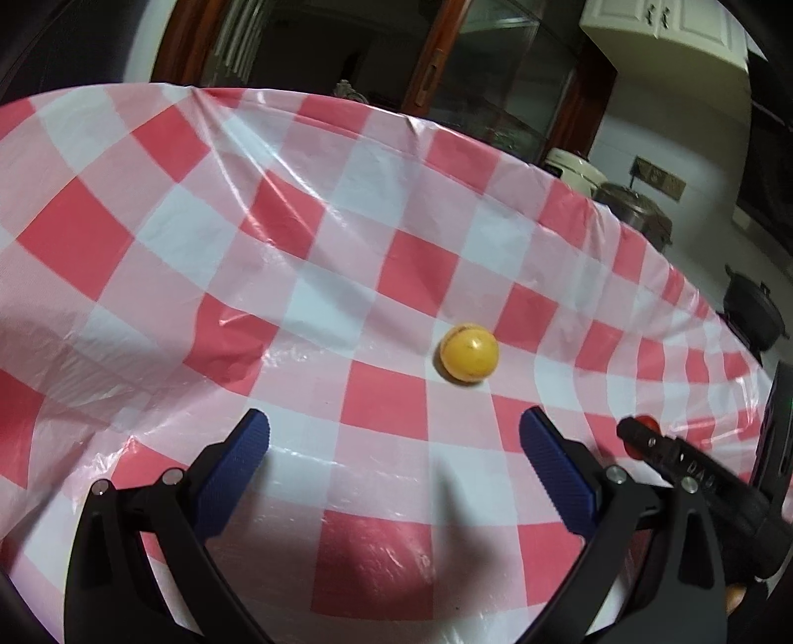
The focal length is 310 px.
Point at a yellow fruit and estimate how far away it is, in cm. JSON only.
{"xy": [469, 347], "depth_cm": 21.7}
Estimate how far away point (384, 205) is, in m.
0.230
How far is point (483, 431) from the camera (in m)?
0.202
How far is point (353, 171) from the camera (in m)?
0.218
